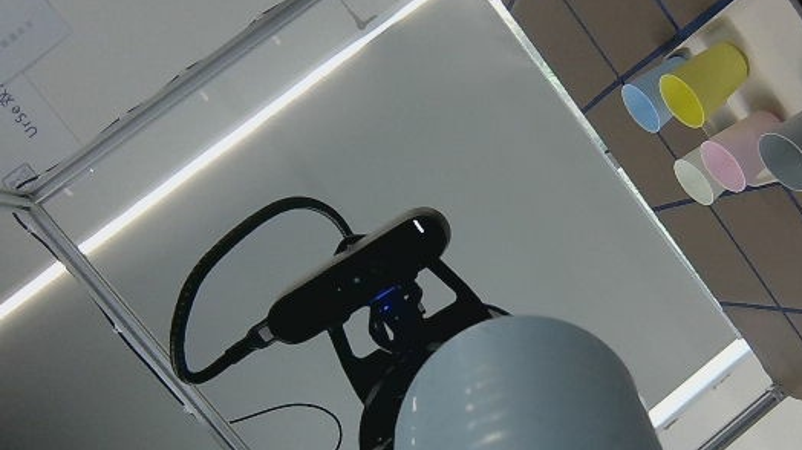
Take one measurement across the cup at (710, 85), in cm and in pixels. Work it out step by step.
Physical size ~ 6.6 cm
Edge pixels: (686, 61), (725, 100)
Apparent size = sqrt((725 - 686)**2 + (100 - 61)**2) = 55 px
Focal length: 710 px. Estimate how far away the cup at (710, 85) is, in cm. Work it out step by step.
Distance = focal length * physical size / apparent size = 710 * 6.6 / 55 = 85.2 cm
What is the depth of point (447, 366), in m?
0.166
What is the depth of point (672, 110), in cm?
89.5
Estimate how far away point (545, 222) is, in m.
2.678
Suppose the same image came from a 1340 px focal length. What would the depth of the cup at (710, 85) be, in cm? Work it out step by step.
Distance = focal length * physical size / apparent size = 1340 * 6.6 / 55 = 160.8 cm
